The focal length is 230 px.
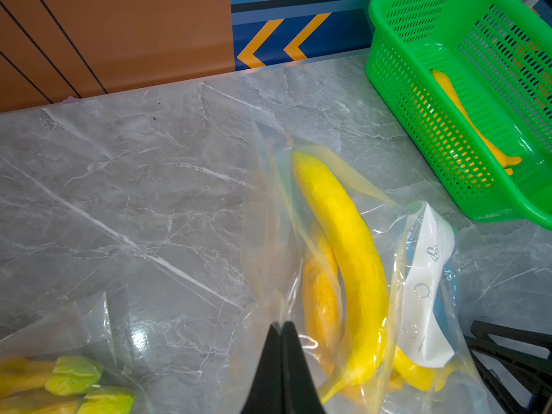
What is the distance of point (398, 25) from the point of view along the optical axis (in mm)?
378

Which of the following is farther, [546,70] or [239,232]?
[546,70]

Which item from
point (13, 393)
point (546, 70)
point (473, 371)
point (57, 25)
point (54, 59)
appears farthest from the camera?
point (546, 70)

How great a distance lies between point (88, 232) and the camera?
0.28 m

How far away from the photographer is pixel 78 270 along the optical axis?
0.856 feet

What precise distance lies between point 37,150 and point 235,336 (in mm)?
325

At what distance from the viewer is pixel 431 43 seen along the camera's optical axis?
1.427ft

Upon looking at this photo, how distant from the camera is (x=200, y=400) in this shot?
0.764ft

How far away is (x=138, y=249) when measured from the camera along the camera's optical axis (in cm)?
27.4

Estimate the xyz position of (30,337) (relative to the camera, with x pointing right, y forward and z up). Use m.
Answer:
(-0.239, 0.237, -0.120)

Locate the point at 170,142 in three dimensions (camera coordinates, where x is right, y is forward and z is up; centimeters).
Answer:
(-14.3, 32.1, 8.3)

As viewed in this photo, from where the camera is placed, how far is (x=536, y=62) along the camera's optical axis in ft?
1.15

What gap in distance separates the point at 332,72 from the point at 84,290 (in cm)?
44.8

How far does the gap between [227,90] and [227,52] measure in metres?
0.06

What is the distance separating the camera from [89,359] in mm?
228

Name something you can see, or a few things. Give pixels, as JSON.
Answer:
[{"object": "bag", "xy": [268, 222]}, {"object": "white label", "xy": [425, 287]}]

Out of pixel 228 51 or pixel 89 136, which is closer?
pixel 89 136

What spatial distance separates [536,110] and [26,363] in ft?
2.39
